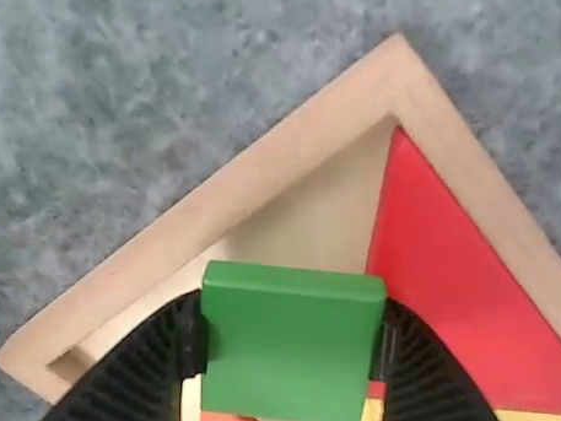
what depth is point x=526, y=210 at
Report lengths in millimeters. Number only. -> 118
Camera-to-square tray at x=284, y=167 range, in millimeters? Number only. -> 118
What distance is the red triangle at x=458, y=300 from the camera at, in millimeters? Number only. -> 128
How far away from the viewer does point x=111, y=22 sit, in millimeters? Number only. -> 108
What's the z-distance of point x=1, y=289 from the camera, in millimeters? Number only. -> 138
